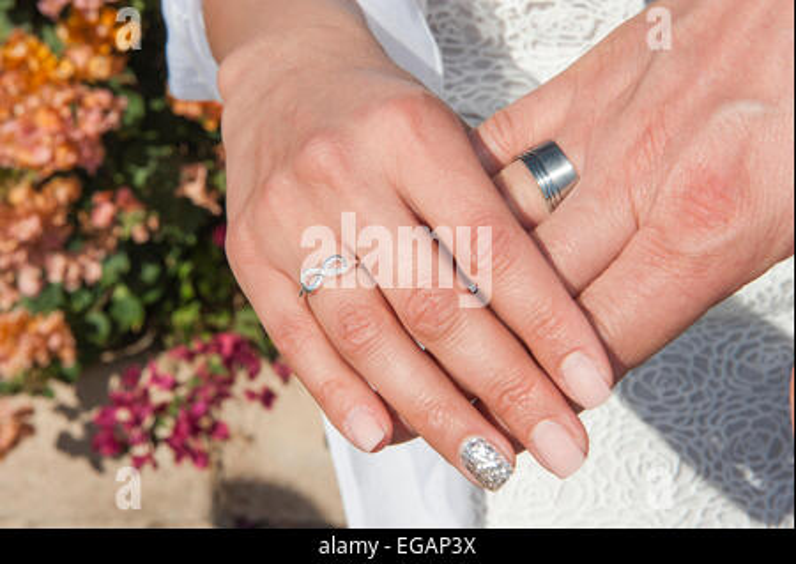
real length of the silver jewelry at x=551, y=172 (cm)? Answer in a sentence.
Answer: The longest side of the silver jewelry at x=551, y=172 is approximately 2.0 cm.
